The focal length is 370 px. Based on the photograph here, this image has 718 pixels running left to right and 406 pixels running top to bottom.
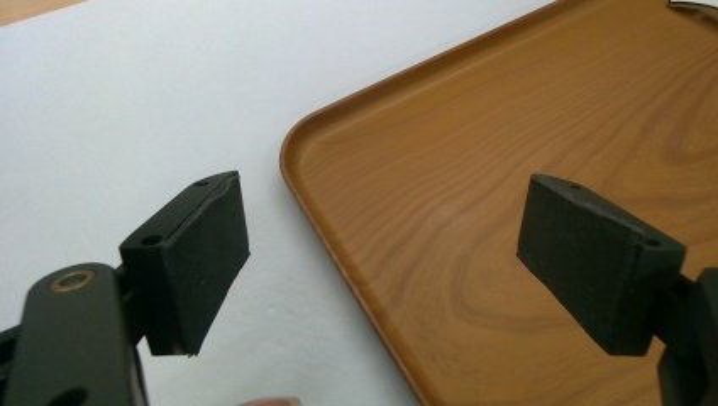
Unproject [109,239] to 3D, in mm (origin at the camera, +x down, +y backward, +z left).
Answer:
(18, -186, 128)

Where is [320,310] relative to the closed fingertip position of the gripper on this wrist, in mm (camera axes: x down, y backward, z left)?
(46, -52, 27)

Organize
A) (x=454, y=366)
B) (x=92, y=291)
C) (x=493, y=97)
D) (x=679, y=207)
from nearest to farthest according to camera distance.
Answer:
(x=92, y=291), (x=454, y=366), (x=679, y=207), (x=493, y=97)

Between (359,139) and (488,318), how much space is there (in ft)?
0.376

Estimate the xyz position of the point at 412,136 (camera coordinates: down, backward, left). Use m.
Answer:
(-0.038, -0.209, -0.030)

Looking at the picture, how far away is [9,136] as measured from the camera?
0.225 meters

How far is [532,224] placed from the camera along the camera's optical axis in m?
0.103

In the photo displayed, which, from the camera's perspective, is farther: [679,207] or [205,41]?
[205,41]

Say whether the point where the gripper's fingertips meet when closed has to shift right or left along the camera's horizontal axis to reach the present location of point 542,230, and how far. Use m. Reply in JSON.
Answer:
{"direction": "right", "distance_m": 0.039}

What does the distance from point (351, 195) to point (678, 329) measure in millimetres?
142

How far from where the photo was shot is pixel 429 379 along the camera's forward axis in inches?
5.76

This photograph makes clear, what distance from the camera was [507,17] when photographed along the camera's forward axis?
0.871 ft

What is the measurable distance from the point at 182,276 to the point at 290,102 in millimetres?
175

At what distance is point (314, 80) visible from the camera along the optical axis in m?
0.239

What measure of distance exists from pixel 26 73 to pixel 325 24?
21.1 cm

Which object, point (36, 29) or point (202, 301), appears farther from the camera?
point (36, 29)

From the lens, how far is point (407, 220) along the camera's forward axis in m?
0.182

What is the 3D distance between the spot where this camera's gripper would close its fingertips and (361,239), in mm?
69

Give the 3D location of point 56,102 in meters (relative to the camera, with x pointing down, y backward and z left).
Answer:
(-0.066, -0.239, 0.198)

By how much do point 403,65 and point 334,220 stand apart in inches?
4.88

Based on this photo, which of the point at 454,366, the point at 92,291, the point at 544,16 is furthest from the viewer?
the point at 544,16

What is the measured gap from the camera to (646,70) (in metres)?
0.227

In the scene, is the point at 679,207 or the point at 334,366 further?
the point at 679,207

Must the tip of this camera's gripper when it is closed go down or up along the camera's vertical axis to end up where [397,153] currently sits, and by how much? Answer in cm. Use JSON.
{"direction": "up", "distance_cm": 3.0}

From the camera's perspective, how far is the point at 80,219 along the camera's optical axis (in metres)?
0.193

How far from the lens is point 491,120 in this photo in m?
0.212
